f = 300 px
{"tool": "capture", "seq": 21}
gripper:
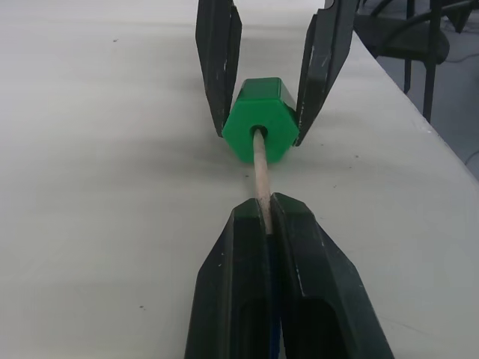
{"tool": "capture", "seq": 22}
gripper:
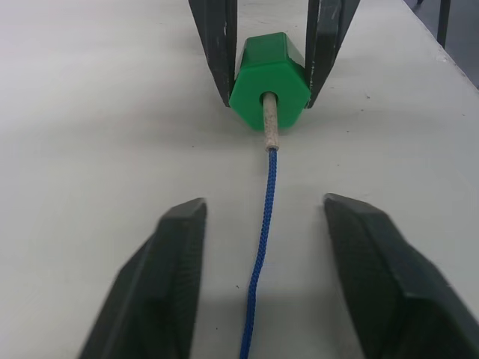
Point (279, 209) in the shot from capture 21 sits 8.2 cm from the camera.
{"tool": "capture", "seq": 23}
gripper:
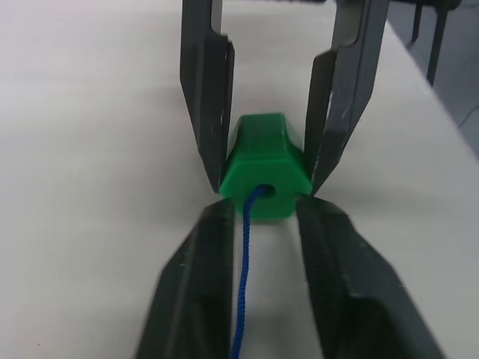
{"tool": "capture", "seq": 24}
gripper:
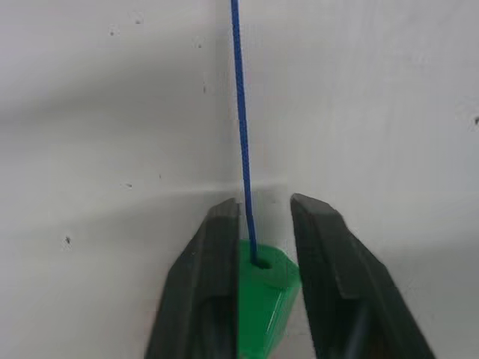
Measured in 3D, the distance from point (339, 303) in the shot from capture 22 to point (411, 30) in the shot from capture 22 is 15.1 cm.
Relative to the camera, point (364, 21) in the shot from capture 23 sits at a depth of 7.7 cm.
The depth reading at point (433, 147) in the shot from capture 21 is 13.9 cm.
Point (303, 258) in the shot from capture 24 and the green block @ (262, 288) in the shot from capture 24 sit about 1.9 cm from each other.
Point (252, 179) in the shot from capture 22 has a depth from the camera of 10.8 cm.
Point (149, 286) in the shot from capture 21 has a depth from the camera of 8.8 cm.
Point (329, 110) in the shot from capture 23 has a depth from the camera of 8.5 cm.
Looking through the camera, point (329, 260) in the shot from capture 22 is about 9.2 cm away.
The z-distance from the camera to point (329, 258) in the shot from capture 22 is 9.2 cm.
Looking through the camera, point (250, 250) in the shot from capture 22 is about 9.4 cm away.
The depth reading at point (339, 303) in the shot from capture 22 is 8.4 cm.
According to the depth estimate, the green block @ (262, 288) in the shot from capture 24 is 9.2 cm from the camera.
